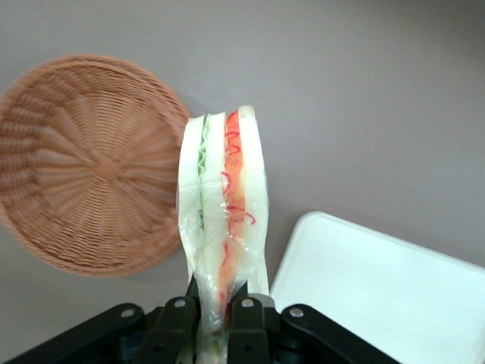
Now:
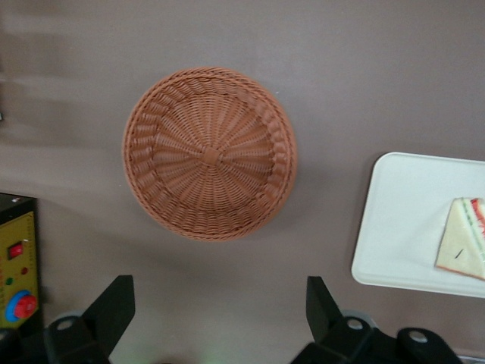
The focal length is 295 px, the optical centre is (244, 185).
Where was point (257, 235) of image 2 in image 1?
[147, 277]
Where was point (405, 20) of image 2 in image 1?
[355, 73]
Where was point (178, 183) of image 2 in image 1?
[59, 193]
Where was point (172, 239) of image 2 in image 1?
[37, 261]
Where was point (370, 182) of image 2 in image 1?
[290, 241]
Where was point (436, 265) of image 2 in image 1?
hidden
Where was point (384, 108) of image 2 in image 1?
[319, 161]
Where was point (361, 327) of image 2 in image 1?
on the gripper
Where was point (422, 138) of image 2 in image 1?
[354, 203]
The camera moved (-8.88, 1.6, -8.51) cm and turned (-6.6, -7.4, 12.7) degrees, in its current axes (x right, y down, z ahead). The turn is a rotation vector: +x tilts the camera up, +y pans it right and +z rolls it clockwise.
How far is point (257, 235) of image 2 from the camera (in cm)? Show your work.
In image 1: (147, 277)
Lens distortion: small
Corrected for the turn = (147, 277) rotated by (6.6, 7.4, -12.7) degrees = (207, 253)
Disparity in x = 207 - 257 = -50 px
Pixels from centre = 207 - 244 = -37 px
Depth = (focal length * move right - pixels from centre * move ahead) / disparity = (295 * (-8.88) - (-37) * (-8.51)) / (-50) = (-2619.6 - 314.87) / (-50) = -2934.47 / (-50) = 58.7 cm
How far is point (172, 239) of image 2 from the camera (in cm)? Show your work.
In image 1: (37, 261)
Lens distortion: small
Corrected for the turn = (37, 261) rotated by (6.6, 7.4, -12.7) degrees = (109, 257)
Disparity in x = 109 - 172 = -63 px
Pixels from centre = 109 - 244 = -135 px
Depth = (focal length * move right - pixels from centre * move ahead) / disparity = (295 * (-8.88) - (-135) * (-8.51)) / (-63) = (-2619.6 - 1148.85) / (-63) = -3768.45 / (-63) = 59.8 cm
